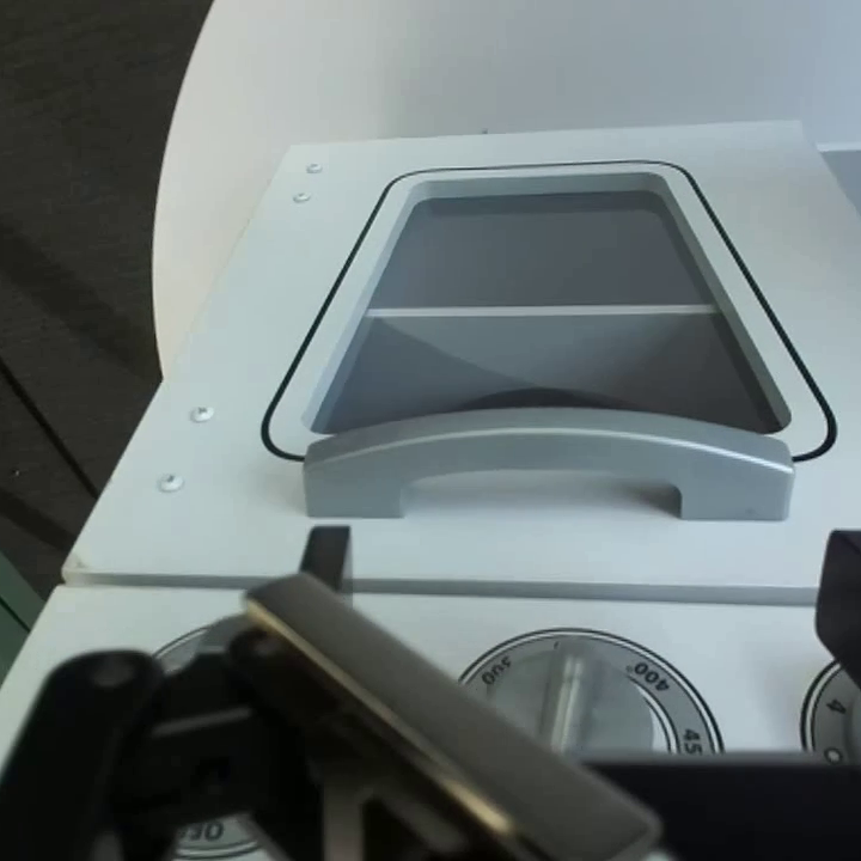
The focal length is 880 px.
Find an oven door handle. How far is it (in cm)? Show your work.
Pixel: (725, 464)
Opposite edges: (304, 461), (793, 465)
Apparent size = sqrt((793 - 304)^2 + (465 - 461)^2) = 489 px
Actual size ≈ 12.1 cm
Distance = focal length * actual size / apparent size = 880 * 12.1 / 489 = 21.8 cm
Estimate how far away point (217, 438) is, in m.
0.263
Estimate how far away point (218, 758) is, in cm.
10.8
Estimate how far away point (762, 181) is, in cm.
36.8
